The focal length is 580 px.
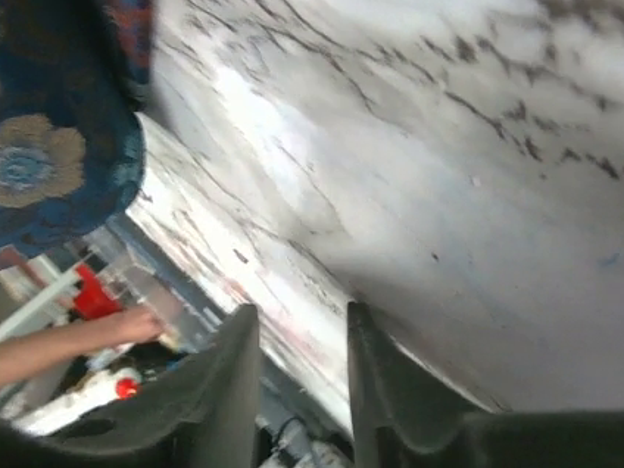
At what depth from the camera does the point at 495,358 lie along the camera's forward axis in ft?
0.36

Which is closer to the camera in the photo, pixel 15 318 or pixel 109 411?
pixel 109 411

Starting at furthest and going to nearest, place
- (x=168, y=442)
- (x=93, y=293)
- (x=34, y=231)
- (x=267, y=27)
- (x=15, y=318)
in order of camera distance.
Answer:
(x=15, y=318) > (x=93, y=293) > (x=34, y=231) > (x=267, y=27) > (x=168, y=442)

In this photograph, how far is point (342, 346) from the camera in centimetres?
19.1

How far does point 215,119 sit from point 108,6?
3.1 centimetres

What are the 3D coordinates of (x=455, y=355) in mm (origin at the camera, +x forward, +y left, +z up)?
(124, -31, -26)

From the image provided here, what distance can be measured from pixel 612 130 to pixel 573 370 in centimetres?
5.1

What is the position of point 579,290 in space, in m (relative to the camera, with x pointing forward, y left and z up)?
(0.075, -0.035, -0.008)

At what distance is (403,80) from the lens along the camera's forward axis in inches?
2.83

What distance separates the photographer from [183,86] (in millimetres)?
130

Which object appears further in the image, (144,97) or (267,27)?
(144,97)

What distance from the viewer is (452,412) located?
0.08 meters

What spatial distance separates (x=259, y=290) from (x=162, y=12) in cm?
13.4

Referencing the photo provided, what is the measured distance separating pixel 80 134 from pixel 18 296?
226.8 centimetres

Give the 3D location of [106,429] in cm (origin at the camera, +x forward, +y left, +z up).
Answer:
(7.3, 2.6, -2.5)

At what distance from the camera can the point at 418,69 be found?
0.07 m

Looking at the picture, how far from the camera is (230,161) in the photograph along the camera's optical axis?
0.14 m

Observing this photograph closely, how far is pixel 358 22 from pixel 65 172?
0.09 m

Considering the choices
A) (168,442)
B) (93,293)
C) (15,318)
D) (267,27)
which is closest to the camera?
(168,442)

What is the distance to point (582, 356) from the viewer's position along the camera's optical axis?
3.40 inches

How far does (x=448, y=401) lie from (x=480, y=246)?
2.3 centimetres

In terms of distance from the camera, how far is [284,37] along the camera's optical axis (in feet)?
0.28

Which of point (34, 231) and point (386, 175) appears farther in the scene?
point (34, 231)
